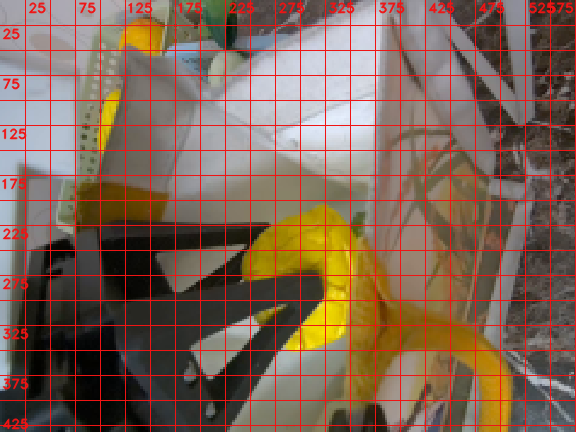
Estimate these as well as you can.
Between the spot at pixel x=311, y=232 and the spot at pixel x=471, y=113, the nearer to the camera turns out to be the spot at pixel x=471, y=113.
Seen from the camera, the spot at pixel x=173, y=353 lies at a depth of 12.3 cm.
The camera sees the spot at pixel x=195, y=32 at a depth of 49.4 cm.
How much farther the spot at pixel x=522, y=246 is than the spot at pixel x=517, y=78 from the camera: 4.3 cm.
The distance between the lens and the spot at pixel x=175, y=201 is 21.0 cm.
